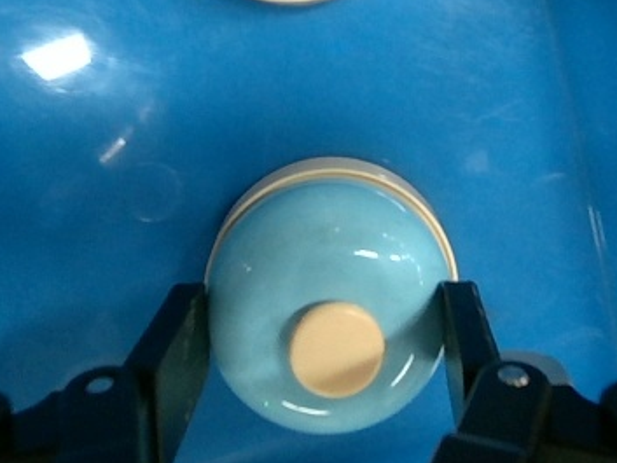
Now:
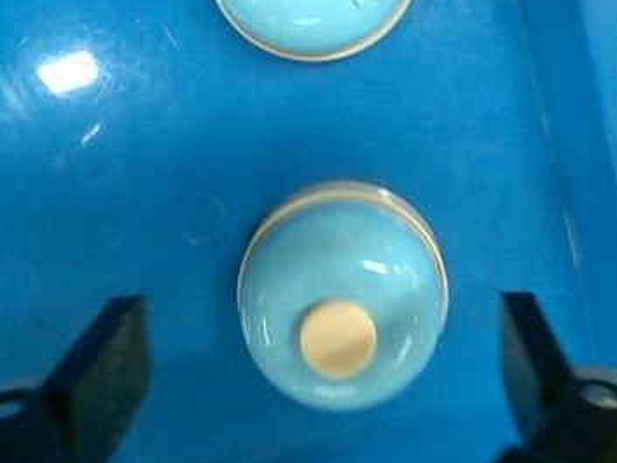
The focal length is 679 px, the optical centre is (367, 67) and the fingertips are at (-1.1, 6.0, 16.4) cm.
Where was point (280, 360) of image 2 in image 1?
[260, 375]
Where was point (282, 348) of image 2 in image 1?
[264, 361]
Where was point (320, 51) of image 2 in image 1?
out of view
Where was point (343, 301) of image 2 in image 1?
[344, 304]
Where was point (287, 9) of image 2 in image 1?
out of view
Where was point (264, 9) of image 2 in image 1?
out of view
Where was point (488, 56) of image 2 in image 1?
[505, 22]
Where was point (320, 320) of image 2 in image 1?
[316, 327]
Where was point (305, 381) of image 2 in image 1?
[291, 400]
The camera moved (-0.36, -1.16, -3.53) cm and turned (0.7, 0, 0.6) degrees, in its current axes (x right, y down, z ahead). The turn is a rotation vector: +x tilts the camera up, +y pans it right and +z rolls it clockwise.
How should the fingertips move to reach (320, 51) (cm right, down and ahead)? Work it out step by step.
Match in image 1: out of view, so can't triangulate
Depth by eye ≈ 19.2 cm
Right of the camera = (x − centre x) × depth ÷ focal length = (320 − 367) × 19.2 ÷ 679 = -1.3 cm
Down from the camera = (y − centre y) × depth ÷ focal length = (51 − 67) × 19.2 ÷ 679 = -0.5 cm
Offset = (right, down, depth) − fingertips = (-1.3, -0.5, 19.2) − (-1.1, 6.0, 16.4) = (-0.2, -6.5, 2.8) cm
Between the fingers? no
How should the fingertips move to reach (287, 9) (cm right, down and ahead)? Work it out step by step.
Match in image 1: out of view, so can't triangulate
Depth by eye ≈ 17.9 cm
Right of the camera = (x − centre x) × depth ÷ focal length = (287 − 367) × 17.9 ÷ 679 = -2.1 cm
Down from the camera = (y − centre y) × depth ÷ focal length = (9 − 67) × 17.9 ÷ 679 = -1.5 cm
Offset = (right, down, depth) − fingertips = (-2.1, -1.5, 17.9) − (-1.1, 6.0, 16.4) = (-1.0, -7.5, 1.5) cm
Between the fingers? no
